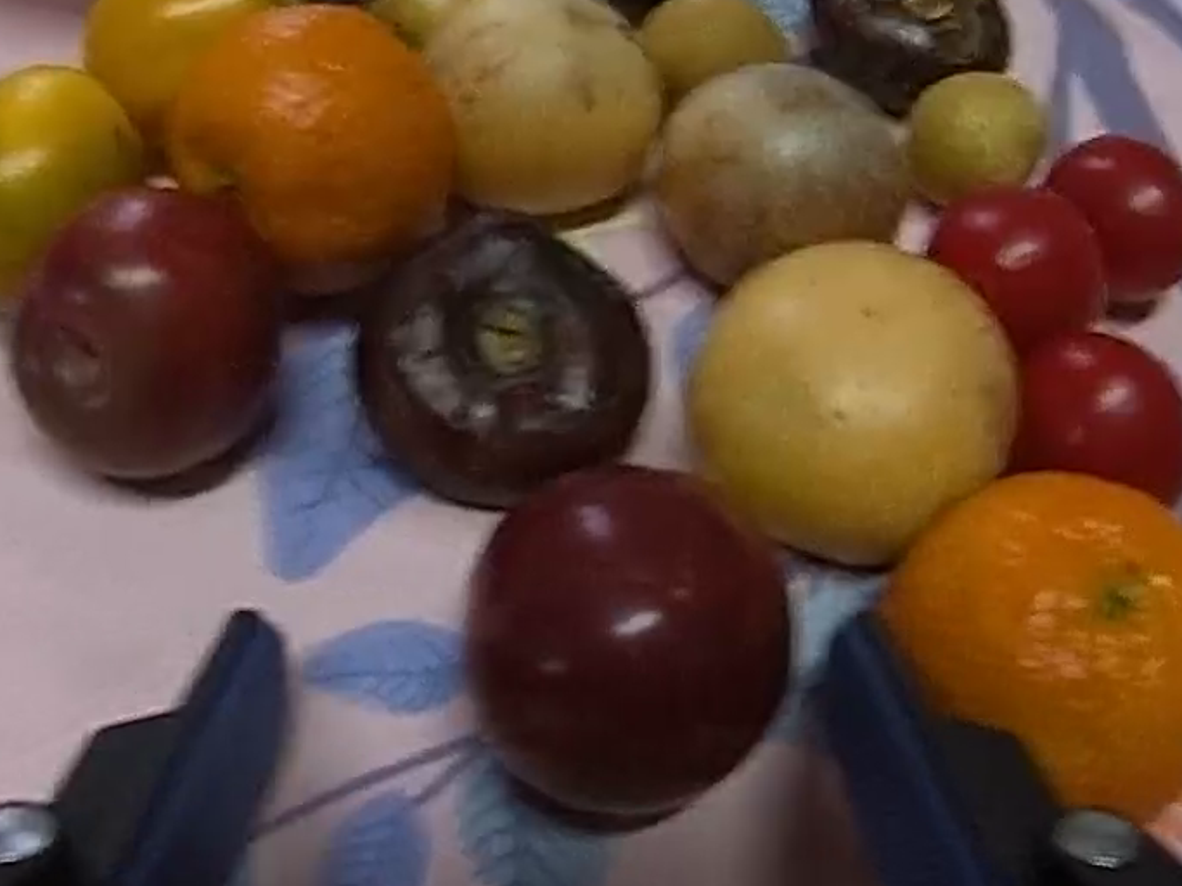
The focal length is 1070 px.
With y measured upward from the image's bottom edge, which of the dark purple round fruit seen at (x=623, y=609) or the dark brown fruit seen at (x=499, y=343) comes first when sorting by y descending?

The dark brown fruit.

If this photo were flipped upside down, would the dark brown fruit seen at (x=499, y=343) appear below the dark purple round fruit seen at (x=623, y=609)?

Yes.

